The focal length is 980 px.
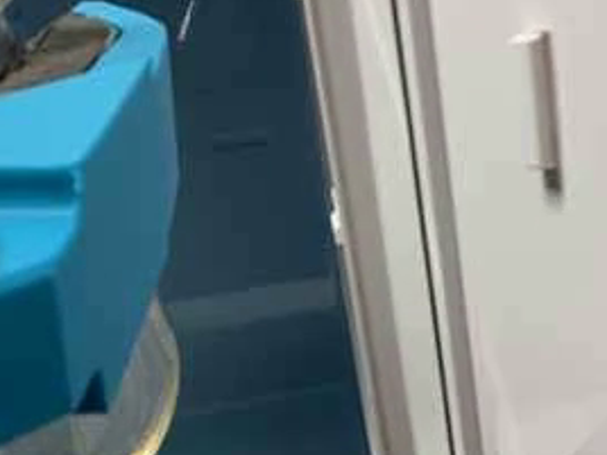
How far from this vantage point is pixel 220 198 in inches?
21.39

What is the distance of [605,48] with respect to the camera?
0.752ft

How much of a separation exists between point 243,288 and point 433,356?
0.24 meters

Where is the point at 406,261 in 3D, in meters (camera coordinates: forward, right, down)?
(0.334, 0.035, 0.012)

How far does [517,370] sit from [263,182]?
0.27m

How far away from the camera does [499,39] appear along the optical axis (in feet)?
0.86

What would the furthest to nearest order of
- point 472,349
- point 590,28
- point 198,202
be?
point 198,202 → point 472,349 → point 590,28

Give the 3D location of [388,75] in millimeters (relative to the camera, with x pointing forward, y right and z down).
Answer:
(313, 27, -48)

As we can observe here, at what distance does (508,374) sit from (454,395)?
0.092 ft

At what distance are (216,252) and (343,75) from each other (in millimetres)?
233

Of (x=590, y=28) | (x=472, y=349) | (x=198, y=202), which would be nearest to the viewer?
(x=590, y=28)

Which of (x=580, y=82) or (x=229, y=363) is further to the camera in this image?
(x=229, y=363)

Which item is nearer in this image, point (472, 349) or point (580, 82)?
point (580, 82)

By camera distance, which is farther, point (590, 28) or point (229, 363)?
point (229, 363)

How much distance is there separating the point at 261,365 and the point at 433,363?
252mm

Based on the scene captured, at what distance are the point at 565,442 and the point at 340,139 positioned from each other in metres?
0.13

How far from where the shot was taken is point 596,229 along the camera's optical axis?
24.7 cm

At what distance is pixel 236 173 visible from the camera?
539 mm

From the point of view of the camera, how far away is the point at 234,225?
54.8 cm

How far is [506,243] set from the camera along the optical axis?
0.28m

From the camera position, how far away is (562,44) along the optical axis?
0.793ft

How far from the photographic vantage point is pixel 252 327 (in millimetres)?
566

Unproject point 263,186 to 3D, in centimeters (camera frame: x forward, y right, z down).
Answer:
(54.0, -2.2, -2.2)
